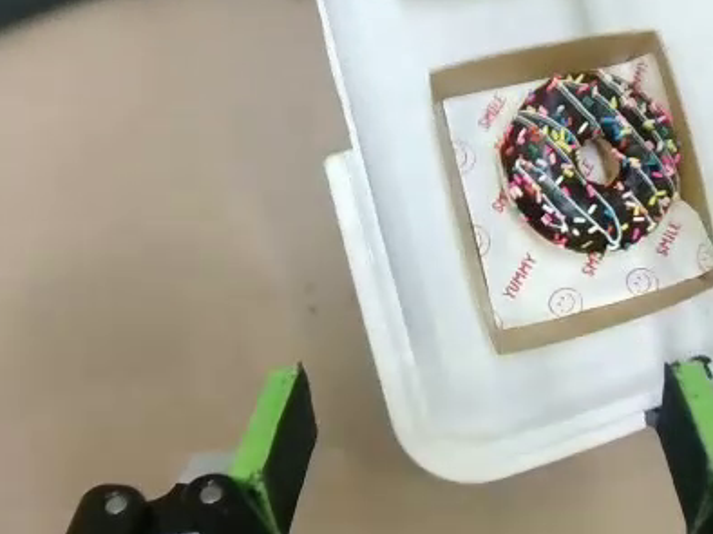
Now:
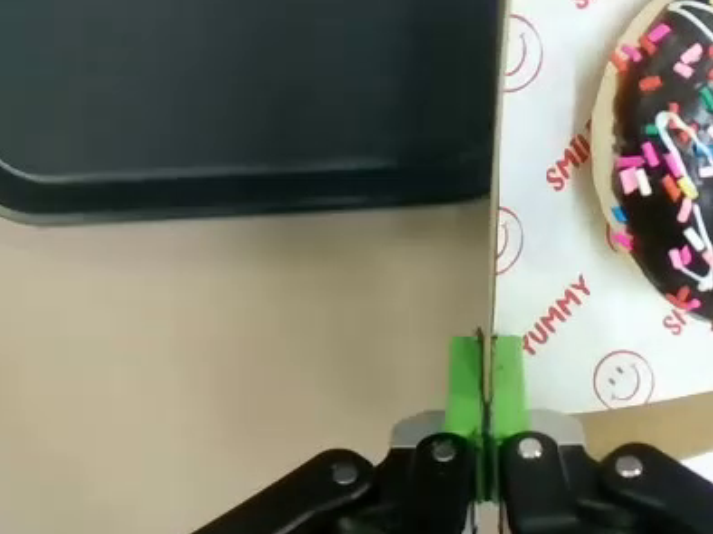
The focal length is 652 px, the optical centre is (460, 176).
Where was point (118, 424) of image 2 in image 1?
[6, 194]
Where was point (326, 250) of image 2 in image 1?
[134, 17]
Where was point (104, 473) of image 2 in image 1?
out of view
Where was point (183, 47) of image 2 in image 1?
out of view
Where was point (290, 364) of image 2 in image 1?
[118, 107]
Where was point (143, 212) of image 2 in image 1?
[20, 16]
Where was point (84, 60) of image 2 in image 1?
out of view
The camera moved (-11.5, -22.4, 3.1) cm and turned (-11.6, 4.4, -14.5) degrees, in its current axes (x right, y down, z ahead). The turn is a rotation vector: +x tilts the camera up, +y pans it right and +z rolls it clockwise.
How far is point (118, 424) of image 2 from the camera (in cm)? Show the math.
In image 1: (6, 194)
Lens distortion: too large to triangulate
Depth: about 24.3 cm
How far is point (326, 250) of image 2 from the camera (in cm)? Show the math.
In image 1: (134, 17)
Lens distortion: too large to triangulate
Depth: about 25.0 cm
